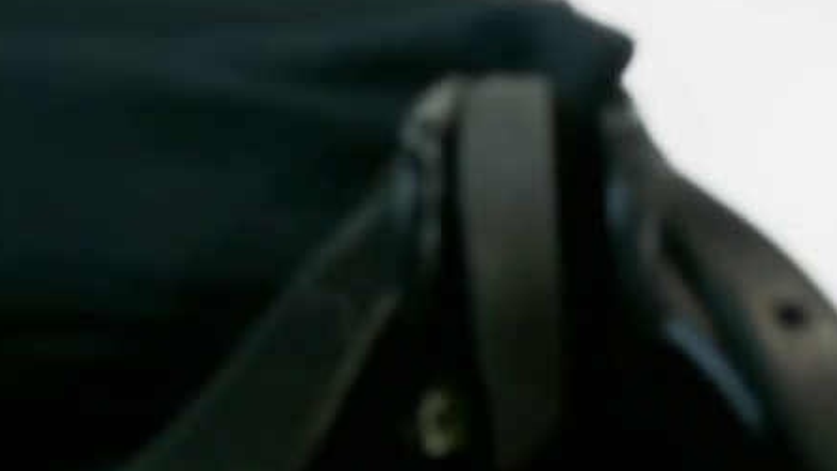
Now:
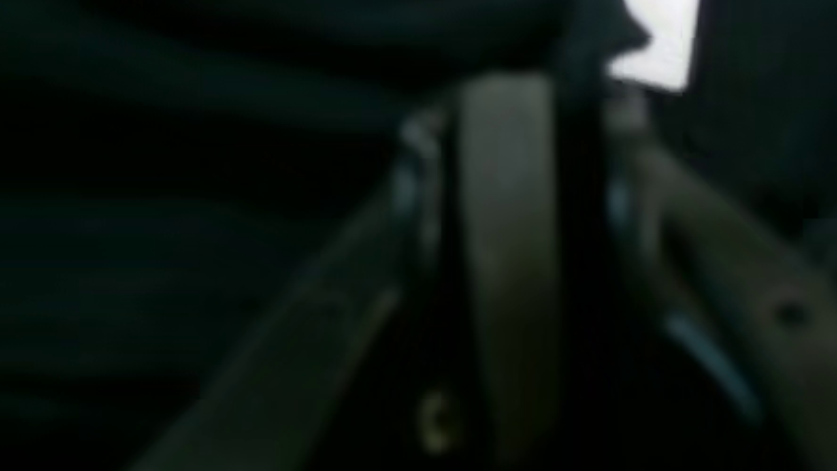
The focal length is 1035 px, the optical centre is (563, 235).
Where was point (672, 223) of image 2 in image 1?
on the gripper
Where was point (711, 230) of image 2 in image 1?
on the gripper
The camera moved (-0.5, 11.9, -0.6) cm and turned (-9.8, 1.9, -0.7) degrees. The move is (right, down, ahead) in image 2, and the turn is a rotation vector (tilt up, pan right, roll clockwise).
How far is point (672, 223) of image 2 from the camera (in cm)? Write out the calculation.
Same point in image 1: it moves with the camera, so can't triangulate
Estimated depth ≈ 9.7 cm
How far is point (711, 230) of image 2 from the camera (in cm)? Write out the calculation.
Same point in image 1: it moves with the camera, so can't triangulate
Estimated depth ≈ 9.5 cm
